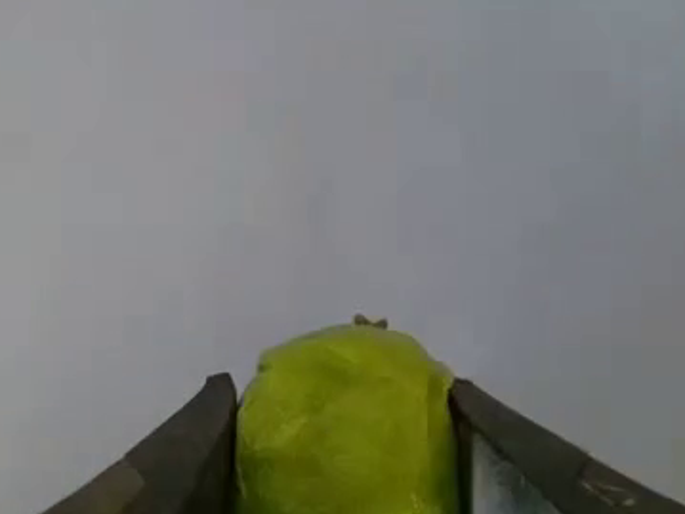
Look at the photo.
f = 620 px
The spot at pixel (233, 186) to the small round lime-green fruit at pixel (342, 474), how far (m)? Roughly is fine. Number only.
0.09
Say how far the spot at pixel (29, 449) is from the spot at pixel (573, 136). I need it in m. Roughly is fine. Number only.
0.16
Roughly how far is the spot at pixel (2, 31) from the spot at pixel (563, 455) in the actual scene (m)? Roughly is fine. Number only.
0.16
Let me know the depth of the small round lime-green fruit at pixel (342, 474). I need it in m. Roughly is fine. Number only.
0.09
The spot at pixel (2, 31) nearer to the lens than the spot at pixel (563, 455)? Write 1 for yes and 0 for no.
0
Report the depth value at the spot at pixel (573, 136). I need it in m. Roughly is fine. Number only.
0.17
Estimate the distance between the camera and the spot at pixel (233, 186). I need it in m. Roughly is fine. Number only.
0.15
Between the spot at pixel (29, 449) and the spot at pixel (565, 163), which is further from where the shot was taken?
spot at pixel (565, 163)
